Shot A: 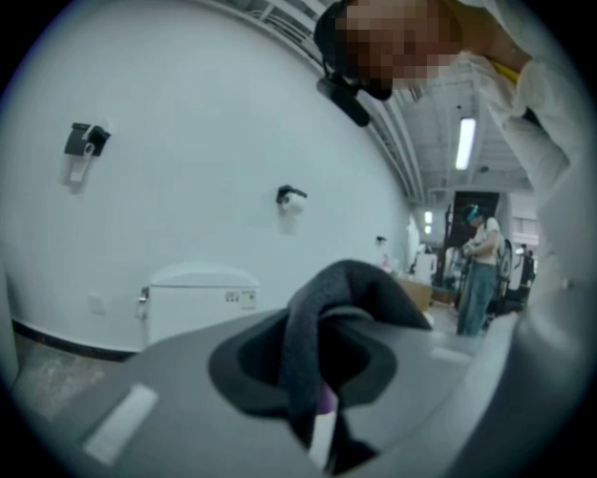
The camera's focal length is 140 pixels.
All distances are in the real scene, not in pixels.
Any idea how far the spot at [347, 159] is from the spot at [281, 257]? ~118.5 cm
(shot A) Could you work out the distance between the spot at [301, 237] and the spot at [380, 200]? ~169.4 cm
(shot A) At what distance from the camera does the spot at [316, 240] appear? ~111.6 cm
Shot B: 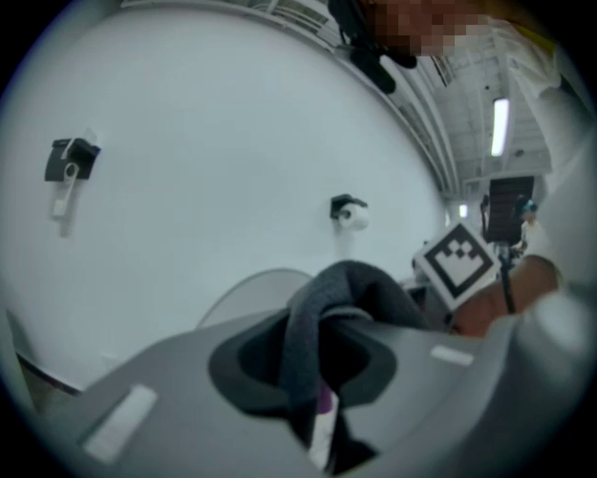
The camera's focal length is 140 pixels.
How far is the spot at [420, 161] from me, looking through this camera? ~168.0 cm
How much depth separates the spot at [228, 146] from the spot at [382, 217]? ~48.8 cm
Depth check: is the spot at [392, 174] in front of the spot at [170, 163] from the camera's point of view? No
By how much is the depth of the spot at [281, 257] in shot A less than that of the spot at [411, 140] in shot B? 60.0 cm
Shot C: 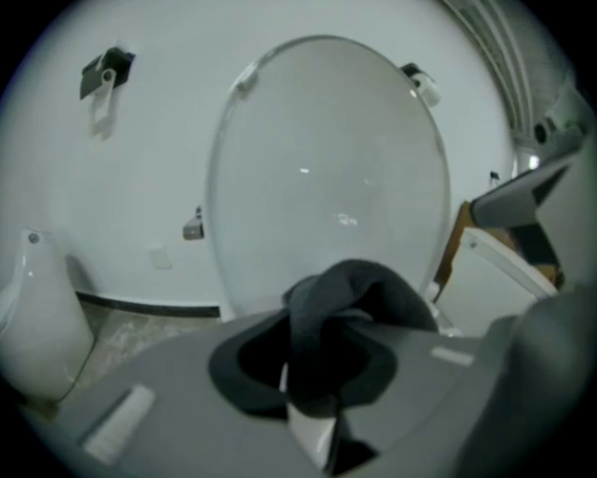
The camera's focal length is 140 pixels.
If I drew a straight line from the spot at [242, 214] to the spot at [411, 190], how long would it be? ~24.6 cm
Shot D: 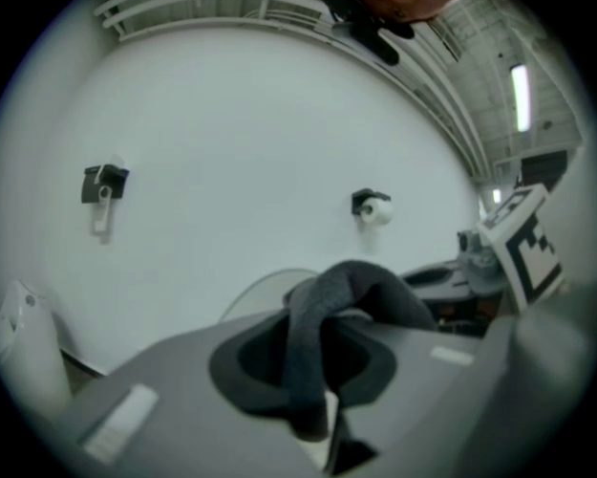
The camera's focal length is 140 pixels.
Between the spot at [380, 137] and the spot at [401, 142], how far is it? ~26.2 cm
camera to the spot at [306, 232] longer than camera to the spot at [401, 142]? No
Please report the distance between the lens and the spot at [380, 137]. ~71.6 cm
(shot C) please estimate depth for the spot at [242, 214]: ~13.9 cm
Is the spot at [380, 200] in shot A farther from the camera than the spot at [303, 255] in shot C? Yes
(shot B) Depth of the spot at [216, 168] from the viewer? ~39.8 cm
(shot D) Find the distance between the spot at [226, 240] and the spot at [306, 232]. ~28.7 cm
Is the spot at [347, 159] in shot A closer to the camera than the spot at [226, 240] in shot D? No
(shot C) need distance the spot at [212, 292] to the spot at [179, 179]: ~43.3 cm
